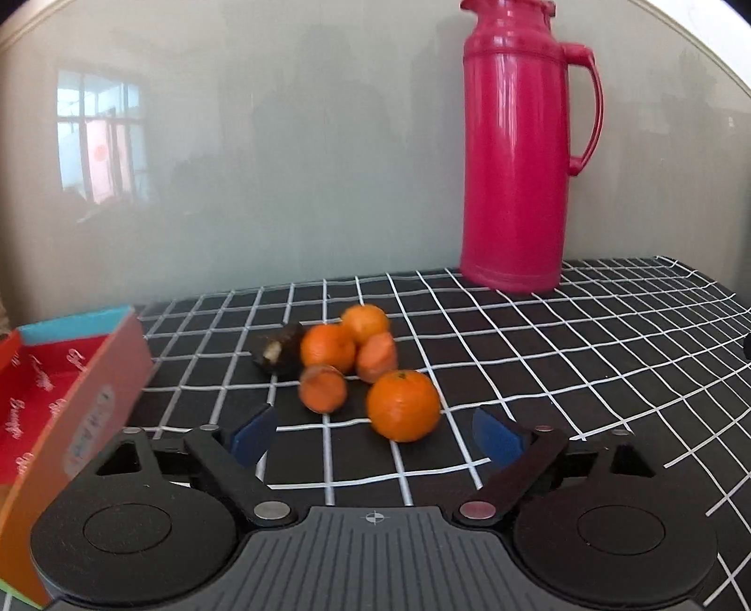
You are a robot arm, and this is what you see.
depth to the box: 16.0 centimetres.
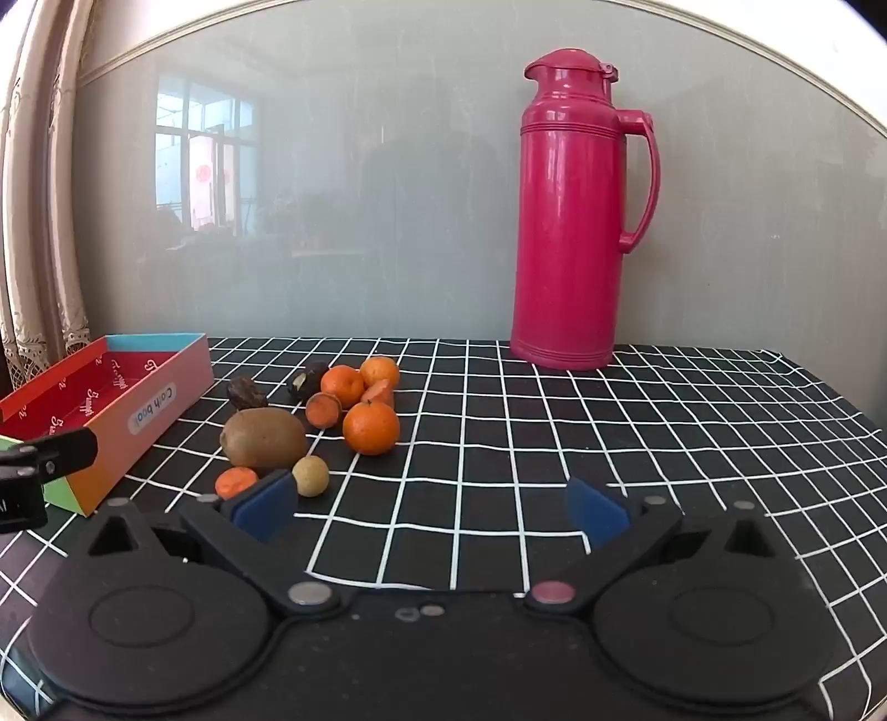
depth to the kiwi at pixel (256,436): 25.4 centimetres.
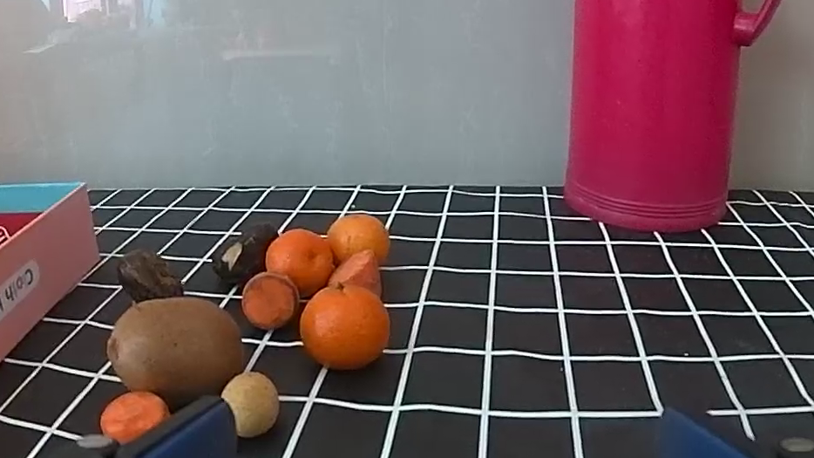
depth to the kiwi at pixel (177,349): 25.5 centimetres.
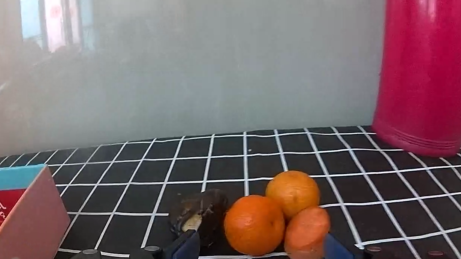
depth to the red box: 14.2 centimetres.
